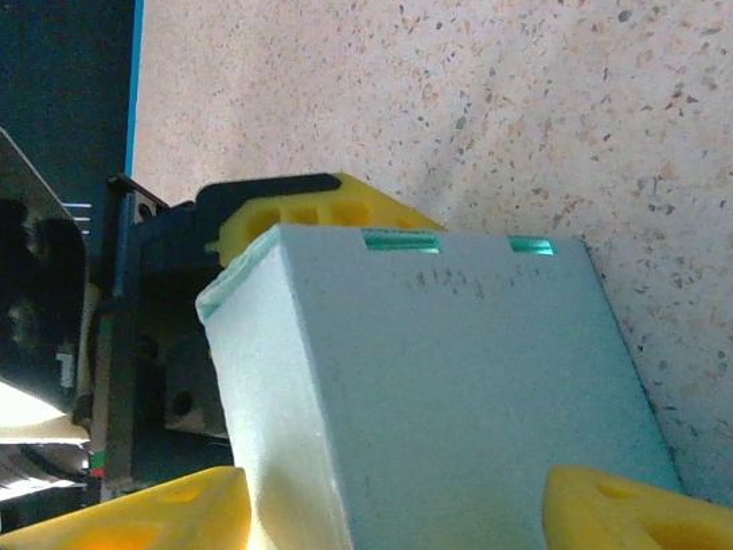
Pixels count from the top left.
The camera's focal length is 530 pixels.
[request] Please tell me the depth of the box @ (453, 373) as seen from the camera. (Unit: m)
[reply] 0.104m
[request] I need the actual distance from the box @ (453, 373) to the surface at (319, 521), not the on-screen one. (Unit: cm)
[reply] 3.8cm
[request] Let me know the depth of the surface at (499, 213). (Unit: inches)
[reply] 7.0in
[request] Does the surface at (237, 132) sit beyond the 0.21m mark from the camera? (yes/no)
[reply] yes
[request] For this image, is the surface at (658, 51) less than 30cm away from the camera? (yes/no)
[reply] yes
